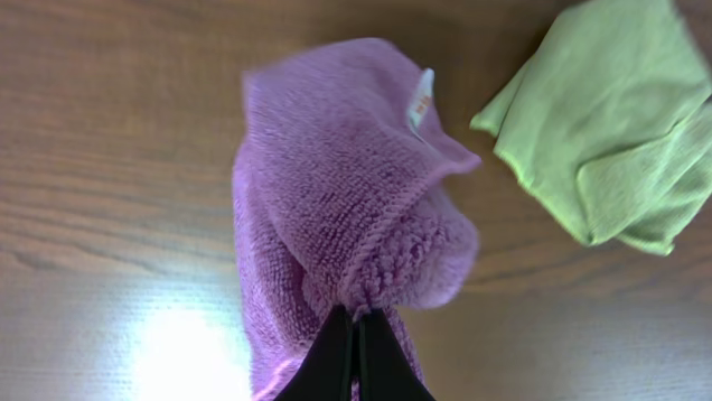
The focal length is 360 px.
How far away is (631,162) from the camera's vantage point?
0.954ft

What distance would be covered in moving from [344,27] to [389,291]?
24.9 centimetres

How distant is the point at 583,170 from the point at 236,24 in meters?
0.300

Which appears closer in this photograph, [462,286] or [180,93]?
[180,93]

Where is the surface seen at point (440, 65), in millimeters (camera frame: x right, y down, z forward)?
(69, -110, 294)

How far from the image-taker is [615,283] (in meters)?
0.324

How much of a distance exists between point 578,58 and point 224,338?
1.166 feet

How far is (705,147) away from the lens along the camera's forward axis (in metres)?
0.288

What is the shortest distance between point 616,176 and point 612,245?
67 millimetres

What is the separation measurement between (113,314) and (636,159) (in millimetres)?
433

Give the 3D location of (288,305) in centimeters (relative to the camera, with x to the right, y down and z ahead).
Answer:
(-2.2, 3.4, 11.7)

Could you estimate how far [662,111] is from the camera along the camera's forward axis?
0.287m

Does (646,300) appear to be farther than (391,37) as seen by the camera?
Yes

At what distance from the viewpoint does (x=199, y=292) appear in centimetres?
28.7

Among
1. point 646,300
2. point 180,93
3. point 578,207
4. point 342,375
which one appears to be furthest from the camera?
point 646,300

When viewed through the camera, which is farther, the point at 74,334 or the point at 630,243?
the point at 630,243

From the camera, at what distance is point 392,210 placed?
0.098 meters

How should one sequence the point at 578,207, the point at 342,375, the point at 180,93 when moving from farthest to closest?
the point at 578,207 → the point at 180,93 → the point at 342,375

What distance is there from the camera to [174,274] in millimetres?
284

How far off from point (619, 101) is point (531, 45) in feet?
0.270

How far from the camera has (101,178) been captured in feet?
0.897

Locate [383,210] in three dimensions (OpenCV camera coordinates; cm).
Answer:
(0.7, 0.3, 9.9)

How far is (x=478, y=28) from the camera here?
0.296 meters
